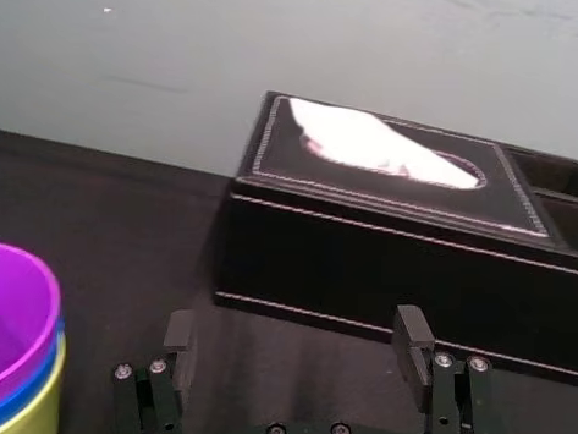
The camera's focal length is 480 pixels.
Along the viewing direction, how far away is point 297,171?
26.2cm.
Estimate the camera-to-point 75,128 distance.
69.3cm.
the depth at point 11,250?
16.3cm.
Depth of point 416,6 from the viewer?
55.8cm.
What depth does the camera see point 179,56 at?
61.8cm.
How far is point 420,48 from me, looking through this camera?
58.5cm.
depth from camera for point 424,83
61.0cm.
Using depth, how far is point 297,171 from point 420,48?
40.1cm.
